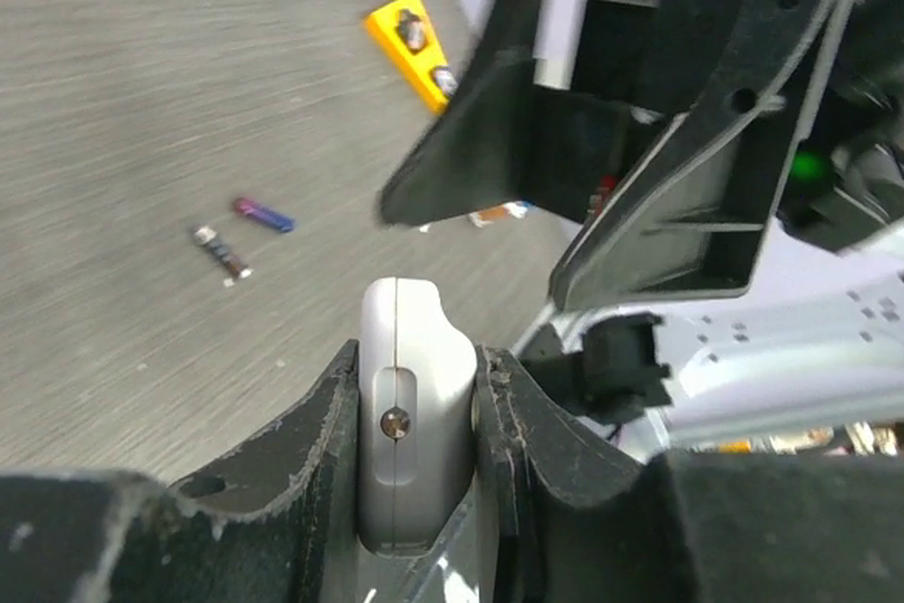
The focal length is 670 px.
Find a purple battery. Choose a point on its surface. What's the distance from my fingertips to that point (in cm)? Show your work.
Where the fingertips would meet: pixel (427, 353), depth ≈ 14.9 cm
Purple battery: pixel (248, 207), depth ≈ 44.4 cm
Forward = object depth - fingertip depth = 44.4 - 14.9 = 29.5 cm
Right of the fingertips ≈ -12.6 cm
Down from the fingertips ≈ -6.0 cm
Straight-line distance = sqrt(forward^2 + right^2 + down^2) = sqrt(29.5^2 + (-12.6)^2 + (-6.0)^2) = 32.6 cm
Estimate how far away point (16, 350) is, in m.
0.313
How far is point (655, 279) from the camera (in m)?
0.207
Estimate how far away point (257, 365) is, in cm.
42.1
